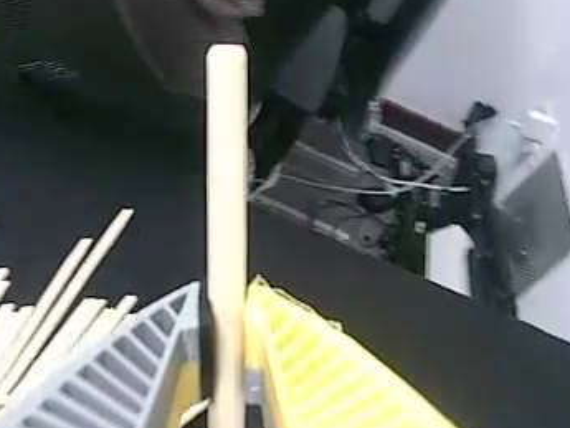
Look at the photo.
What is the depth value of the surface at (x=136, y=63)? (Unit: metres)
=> It's 0.707 m away.
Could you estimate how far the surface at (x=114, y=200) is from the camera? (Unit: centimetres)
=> About 57.0 cm.
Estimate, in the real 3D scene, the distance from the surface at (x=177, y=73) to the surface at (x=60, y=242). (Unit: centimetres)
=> Roughly 25.1 cm.
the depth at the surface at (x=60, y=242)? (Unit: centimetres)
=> Around 52.4 cm.
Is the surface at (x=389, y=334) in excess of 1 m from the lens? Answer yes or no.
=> No.
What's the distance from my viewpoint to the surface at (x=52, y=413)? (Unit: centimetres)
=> 9.6 cm or so.
